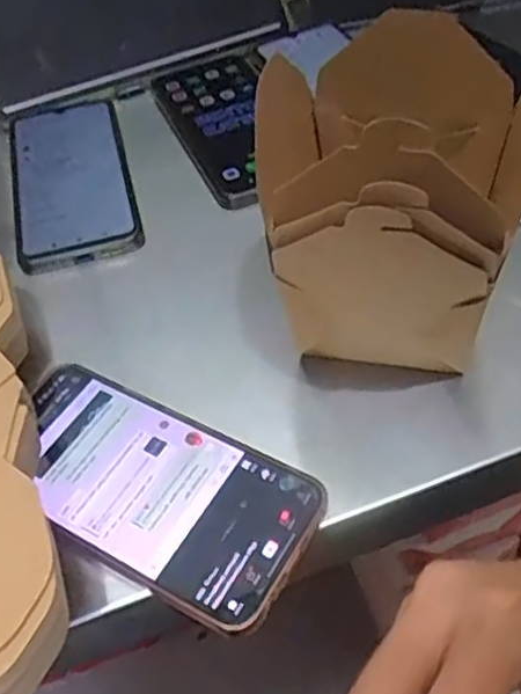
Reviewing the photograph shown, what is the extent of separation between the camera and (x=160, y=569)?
1.053 ft

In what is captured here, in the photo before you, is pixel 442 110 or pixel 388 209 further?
pixel 442 110

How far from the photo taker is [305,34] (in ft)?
2.023

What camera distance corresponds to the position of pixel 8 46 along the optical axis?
1.915ft

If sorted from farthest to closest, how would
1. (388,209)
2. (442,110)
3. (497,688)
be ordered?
(442,110) → (388,209) → (497,688)

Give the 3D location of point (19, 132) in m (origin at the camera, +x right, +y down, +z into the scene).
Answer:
(-0.180, -0.160, 0.566)

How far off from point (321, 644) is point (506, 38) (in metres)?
0.678

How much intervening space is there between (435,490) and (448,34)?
0.693ft

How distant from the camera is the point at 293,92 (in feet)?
1.201

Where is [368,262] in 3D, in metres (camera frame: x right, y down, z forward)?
(0.046, -0.035, 0.310)

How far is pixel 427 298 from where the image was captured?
1.074 ft

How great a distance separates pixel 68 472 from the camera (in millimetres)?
358

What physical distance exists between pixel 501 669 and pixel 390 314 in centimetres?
17.5

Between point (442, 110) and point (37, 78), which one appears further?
point (37, 78)

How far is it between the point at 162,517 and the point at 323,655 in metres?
0.614

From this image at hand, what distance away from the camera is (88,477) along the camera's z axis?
0.355 m

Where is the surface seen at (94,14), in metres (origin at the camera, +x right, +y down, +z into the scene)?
(-0.133, -0.268, 0.606)

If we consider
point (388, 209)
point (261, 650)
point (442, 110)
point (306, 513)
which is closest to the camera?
point (388, 209)

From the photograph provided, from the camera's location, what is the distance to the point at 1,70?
58.1 centimetres

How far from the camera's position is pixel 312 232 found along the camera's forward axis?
0.998ft

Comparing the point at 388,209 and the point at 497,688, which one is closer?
the point at 497,688

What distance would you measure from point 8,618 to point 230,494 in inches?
4.23

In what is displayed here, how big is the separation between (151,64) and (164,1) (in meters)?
0.053
